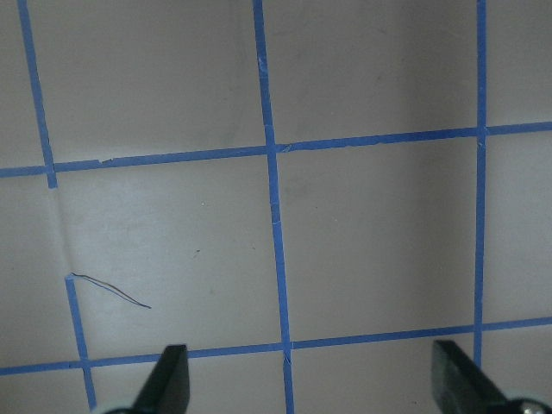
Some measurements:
how far is it the surface at (207,373) to the surface at (118,265)
A. 4in
B. 7in
C. 2in
D. 1in
B.
From the viewpoint of this shot, is the surface at (211,92) under 40in away?
A. No
B. Yes
B.
Tell me how far into the scene the surface at (207,373) sits, measured from the camera.
A. 20in
B. 37in
C. 70in
A.
Tell me the distance from the viewpoint to the surface at (218,357).
A. 9in
B. 19in
B.
Say how far the surface at (213,218) is from the surface at (218,357).
A. 20in
B. 33in
C. 7in
D. 12in
C.
Quick one: depth of the surface at (443,162)?
A. 11in
B. 18in
C. 6in
B.
What's the camera depth reading for the surface at (213,218)?
A. 31in
B. 11in
C. 6in
D. 18in
D.
Tell me how far into the scene the surface at (118,265) sits, measured from the camera.
A. 18in
B. 55in
C. 38in
D. 27in
A.
